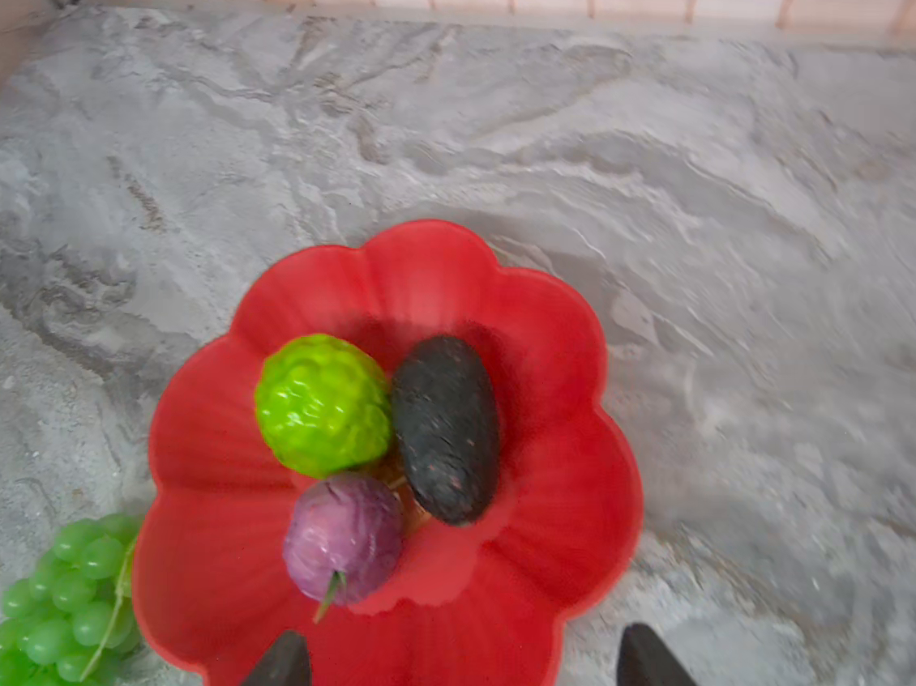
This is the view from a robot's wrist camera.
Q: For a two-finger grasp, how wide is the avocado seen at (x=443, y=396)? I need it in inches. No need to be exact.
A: 2in
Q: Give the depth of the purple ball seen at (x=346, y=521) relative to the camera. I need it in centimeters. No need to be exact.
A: 25cm
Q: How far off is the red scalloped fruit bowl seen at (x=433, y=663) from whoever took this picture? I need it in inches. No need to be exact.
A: 10in
